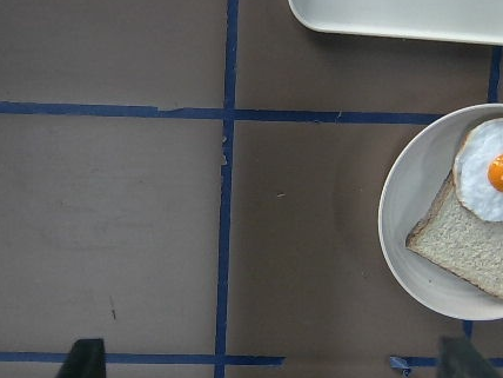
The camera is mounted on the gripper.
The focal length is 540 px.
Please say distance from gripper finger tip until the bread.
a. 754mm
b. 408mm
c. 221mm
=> b
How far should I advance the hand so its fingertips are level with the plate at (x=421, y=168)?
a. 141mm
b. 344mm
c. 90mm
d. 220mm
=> b
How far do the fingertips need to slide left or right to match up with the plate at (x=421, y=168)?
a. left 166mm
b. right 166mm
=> b
